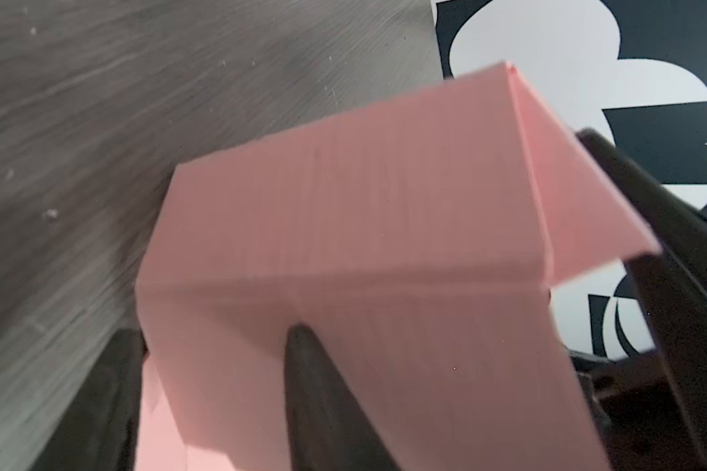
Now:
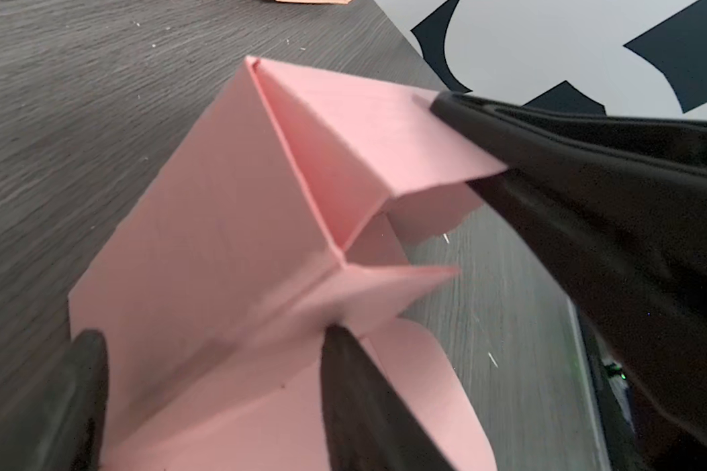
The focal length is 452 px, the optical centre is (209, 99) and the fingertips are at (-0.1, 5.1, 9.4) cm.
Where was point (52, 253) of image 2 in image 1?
[134, 139]
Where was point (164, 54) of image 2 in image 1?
out of view
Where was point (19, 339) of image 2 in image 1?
[96, 216]
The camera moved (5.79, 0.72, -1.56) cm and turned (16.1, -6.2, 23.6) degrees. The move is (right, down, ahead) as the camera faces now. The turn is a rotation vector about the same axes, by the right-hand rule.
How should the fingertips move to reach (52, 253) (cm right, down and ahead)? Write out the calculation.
Same point in image 1: (134, 139)
Lens distortion: small
Corrected for the turn = (134, 139) rotated by (-16.1, 6.2, -23.6) degrees = (230, 288)
Shift in x = 230 − 52 = 178 px
Pixels from centre = 230 − 209 = 21 px
Depth = (focal length × move right − pixels from centre × move ahead) / shift = (452 × 5.79 − 21 × (-1.56)) / 178 = (2617.08 − (-32.76)) / 178 = 2649.84 / 178 = 14.9 cm
Right of the camera ≈ -5.2 cm
Down from the camera ≈ 4.8 cm
Offset = (right, down, depth) − fingertips = (-5.2, 4.8, 14.9) − (-0.1, 5.1, 9.4) = (-5.1, -0.3, 5.5) cm
Would closing now pinch that exact spot? no
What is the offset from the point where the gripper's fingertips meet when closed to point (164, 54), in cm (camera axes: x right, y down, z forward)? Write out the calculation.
Same point in image 1: out of view, so can't triangulate
Depth by eye ≈ 24.8 cm
Right of the camera ≈ -2.5 cm
Down from the camera ≈ -2.3 cm
Offset = (right, down, depth) − fingertips = (-2.5, -2.3, 24.8) − (-0.1, 5.1, 9.4) = (-2.4, -7.4, 15.4) cm
Would closing now pinch that exact spot? no
